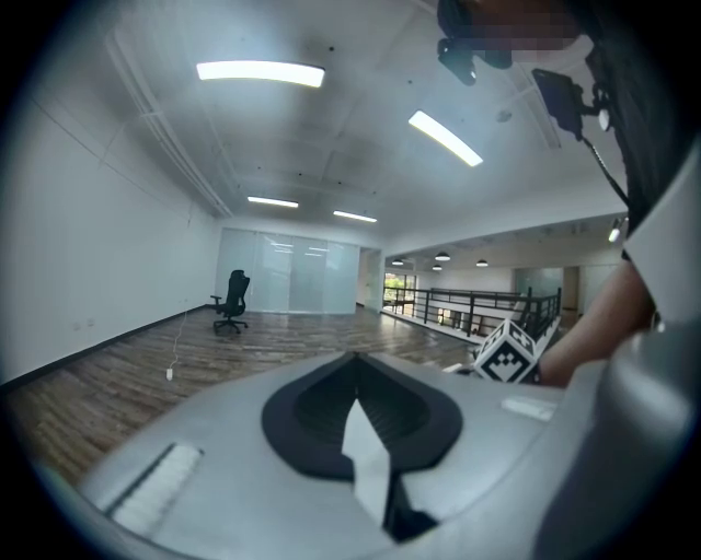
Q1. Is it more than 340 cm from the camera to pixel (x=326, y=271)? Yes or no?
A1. Yes.

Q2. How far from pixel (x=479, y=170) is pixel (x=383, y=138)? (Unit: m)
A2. Roughly 1.992 m.

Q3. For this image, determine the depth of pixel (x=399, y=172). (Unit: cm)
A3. Roughly 330.7 cm.

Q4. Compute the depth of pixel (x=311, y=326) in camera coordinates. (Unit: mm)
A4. Roughly 3530 mm.

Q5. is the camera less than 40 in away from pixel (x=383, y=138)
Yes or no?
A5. No.

